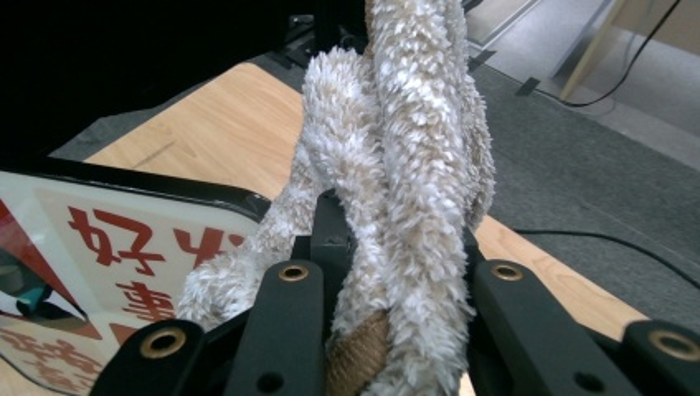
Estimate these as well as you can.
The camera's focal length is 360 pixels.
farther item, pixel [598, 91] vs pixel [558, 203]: pixel [598, 91]
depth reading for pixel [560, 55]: 5.3 feet
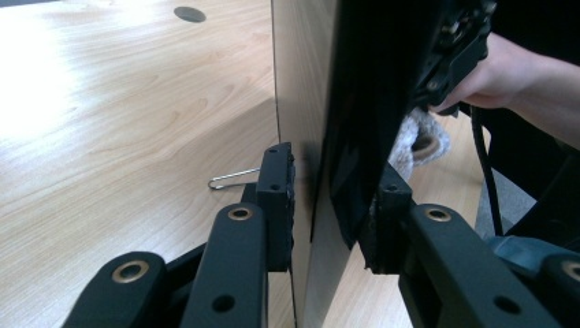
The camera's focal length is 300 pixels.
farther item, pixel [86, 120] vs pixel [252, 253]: pixel [86, 120]
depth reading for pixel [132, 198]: 0.8 feet
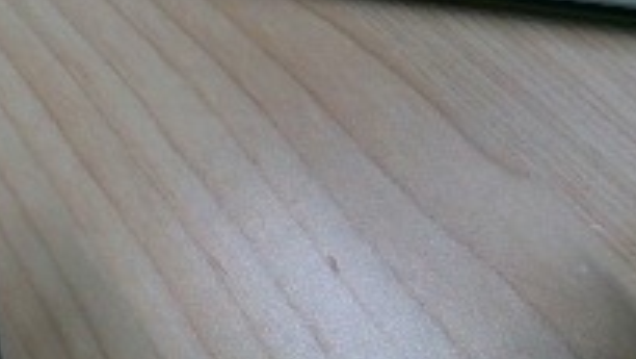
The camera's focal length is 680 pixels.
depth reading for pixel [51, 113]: 0.4 feet
